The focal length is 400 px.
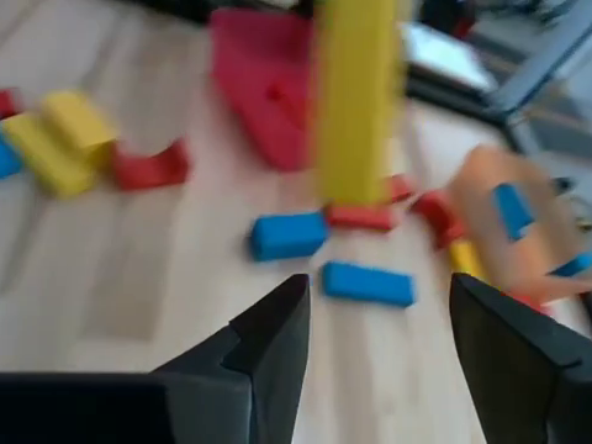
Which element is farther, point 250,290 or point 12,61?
point 12,61

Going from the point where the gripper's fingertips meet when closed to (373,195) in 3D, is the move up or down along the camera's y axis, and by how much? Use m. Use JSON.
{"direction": "up", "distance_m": 0.025}

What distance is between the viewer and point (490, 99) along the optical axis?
67.2cm

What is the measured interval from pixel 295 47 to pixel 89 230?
33.1 cm

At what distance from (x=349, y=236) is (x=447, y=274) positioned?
0.120 metres

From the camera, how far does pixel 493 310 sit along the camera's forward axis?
7.6cm

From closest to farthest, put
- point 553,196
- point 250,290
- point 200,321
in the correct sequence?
1. point 200,321
2. point 250,290
3. point 553,196

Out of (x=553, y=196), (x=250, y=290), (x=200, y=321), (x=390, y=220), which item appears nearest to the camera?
(x=200, y=321)

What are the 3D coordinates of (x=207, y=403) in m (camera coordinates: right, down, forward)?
(-0.010, 0.021, 0.047)

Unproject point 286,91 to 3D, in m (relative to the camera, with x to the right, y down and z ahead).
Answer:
(-0.009, -0.146, 0.453)

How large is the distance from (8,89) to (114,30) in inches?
5.50

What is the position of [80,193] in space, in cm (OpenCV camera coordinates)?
(-16.8, -2.3, 33.1)

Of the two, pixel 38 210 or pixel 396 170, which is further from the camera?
pixel 396 170

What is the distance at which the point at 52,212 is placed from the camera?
31.5 centimetres

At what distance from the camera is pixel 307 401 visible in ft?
0.971

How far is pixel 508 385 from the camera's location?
69mm

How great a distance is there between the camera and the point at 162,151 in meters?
0.383

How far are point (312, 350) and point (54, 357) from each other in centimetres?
17.4

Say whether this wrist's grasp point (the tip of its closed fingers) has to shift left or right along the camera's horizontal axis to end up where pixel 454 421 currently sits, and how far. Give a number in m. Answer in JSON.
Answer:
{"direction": "right", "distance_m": 0.113}

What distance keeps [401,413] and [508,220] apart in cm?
29.3

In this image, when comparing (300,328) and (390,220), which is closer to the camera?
(300,328)

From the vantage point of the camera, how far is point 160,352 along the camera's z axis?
28.3 cm

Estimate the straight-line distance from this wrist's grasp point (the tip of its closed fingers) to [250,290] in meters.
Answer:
0.236

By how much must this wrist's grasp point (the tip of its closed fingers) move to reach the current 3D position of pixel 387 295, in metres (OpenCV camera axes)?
(0.063, 0.048, 0.252)

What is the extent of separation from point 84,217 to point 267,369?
298 mm

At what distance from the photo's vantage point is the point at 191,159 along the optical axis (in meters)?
0.356

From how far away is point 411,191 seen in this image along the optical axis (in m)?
0.458
